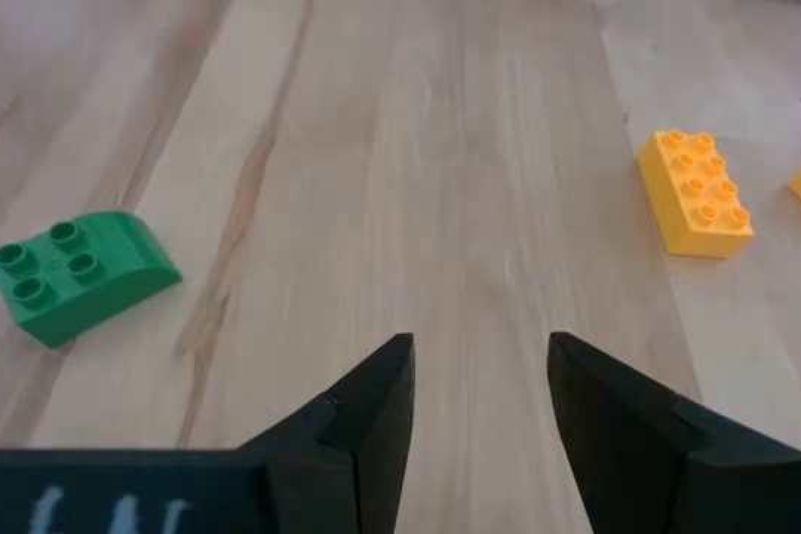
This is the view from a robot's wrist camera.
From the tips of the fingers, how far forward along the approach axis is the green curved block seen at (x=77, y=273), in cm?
roughly 4.1 centimetres

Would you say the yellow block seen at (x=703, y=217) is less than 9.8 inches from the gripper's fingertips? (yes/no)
yes

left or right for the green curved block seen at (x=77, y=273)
left

